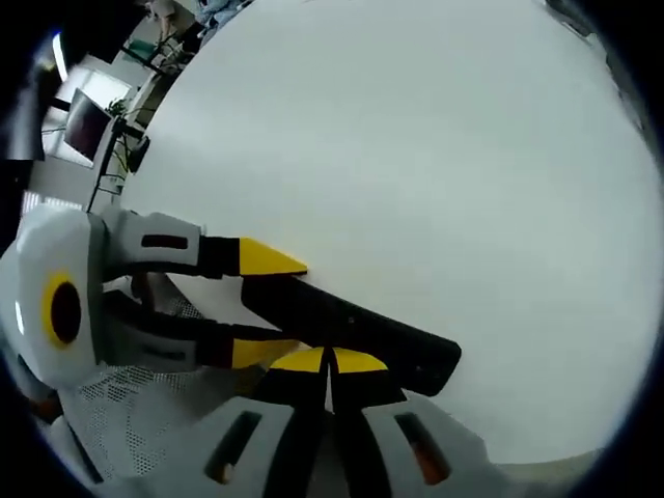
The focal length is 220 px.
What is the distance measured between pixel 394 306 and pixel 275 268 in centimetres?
7.7

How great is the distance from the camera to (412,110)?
0.136 metres

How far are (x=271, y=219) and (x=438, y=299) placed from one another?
135 mm

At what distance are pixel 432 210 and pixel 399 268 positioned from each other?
0.139 ft

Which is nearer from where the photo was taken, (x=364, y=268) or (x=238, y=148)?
(x=364, y=268)

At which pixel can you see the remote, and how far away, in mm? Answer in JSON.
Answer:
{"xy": [353, 332], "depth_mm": 124}

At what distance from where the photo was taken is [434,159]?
0.419 ft

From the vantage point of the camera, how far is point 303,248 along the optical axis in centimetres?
15.6

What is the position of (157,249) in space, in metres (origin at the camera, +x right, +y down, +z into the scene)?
(-0.094, -0.001, 0.092)

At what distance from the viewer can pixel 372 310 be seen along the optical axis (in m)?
0.134

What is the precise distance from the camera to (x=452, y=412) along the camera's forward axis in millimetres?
102

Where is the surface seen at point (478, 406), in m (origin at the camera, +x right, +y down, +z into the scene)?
(0.103, 0.107, 0.095)

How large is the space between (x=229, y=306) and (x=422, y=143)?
205mm

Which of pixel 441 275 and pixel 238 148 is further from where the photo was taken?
pixel 238 148

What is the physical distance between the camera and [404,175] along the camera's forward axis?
0.442 feet

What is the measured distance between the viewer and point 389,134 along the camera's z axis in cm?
14.1

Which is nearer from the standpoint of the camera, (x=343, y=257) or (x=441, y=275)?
(x=441, y=275)

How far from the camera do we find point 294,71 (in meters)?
0.189
